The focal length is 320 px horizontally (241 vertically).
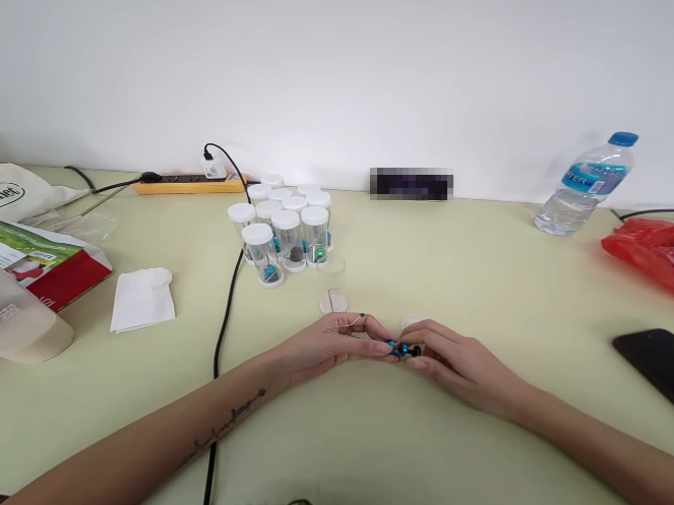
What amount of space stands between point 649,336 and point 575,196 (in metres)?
0.276

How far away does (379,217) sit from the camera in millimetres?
597

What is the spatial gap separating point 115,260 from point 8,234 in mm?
128

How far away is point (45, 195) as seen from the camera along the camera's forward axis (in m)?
0.588

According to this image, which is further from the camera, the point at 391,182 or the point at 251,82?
the point at 251,82

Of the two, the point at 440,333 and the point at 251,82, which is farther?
the point at 251,82

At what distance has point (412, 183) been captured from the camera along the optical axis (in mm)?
623

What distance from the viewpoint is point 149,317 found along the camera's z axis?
0.425 metres

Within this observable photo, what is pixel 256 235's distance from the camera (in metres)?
0.372

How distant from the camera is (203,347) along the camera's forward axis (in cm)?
40.3

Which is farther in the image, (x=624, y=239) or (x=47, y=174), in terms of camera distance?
(x=47, y=174)

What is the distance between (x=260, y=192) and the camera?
44.5 cm

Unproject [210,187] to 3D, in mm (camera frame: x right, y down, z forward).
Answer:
(-259, -179, 648)

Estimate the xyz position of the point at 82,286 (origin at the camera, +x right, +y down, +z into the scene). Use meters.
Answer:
(-0.347, 0.058, 0.468)

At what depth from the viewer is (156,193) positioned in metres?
0.644

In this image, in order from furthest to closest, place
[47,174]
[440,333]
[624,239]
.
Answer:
1. [47,174]
2. [624,239]
3. [440,333]

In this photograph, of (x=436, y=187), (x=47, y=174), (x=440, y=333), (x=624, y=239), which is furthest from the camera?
(x=47, y=174)

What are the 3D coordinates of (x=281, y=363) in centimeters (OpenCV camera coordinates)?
(-5.3, 14.0, 34.1)

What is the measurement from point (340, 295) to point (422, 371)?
153 mm

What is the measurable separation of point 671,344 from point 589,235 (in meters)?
0.247

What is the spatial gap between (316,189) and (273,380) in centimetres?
30.2

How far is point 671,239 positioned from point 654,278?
0.385 ft

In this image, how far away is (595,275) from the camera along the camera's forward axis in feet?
1.588
